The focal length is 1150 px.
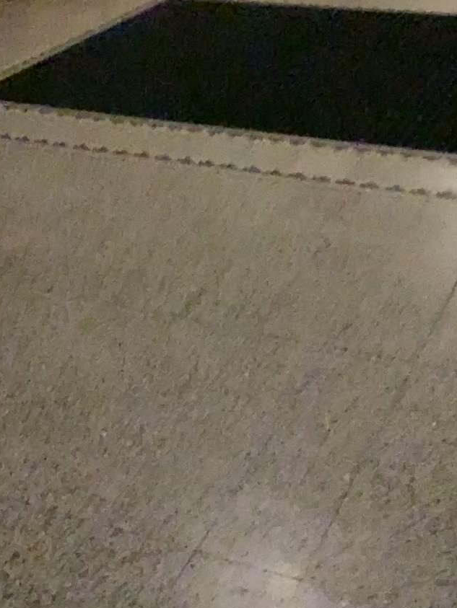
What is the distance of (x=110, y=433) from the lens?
240 centimetres

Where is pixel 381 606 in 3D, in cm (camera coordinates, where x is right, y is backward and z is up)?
(25, -193, -50)

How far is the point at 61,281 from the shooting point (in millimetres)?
3014

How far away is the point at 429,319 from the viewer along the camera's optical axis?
2814 mm

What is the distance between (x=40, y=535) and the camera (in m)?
2.10

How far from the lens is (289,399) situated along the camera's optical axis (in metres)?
2.50

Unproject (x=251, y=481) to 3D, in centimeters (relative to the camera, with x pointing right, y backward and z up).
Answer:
(4, -224, -34)

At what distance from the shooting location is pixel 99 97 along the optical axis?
14.4 feet

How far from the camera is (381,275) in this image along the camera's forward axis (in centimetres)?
303

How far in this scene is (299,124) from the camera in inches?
162

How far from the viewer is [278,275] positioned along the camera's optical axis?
3.03 m
